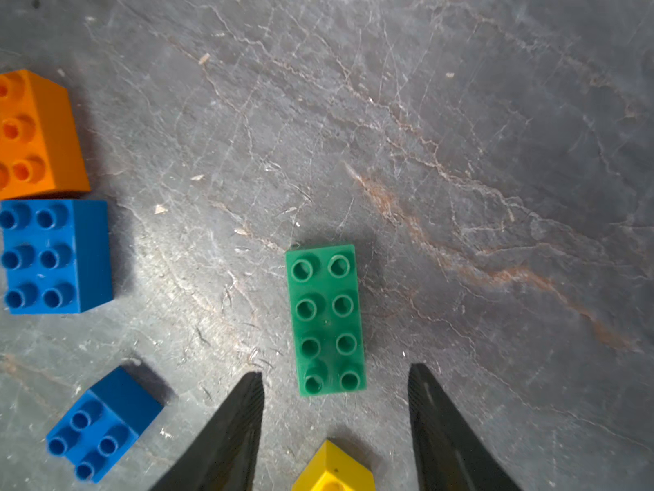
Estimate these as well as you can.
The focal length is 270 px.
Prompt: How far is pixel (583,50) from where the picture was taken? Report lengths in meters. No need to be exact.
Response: 0.13 meters.

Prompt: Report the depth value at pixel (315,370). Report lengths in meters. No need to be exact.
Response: 0.12 meters.

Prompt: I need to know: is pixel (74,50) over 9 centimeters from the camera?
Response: Yes.

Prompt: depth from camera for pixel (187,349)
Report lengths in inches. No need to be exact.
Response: 6 inches.

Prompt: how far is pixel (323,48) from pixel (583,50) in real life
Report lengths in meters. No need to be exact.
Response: 0.13 meters.

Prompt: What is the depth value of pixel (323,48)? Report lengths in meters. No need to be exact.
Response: 0.13 meters.

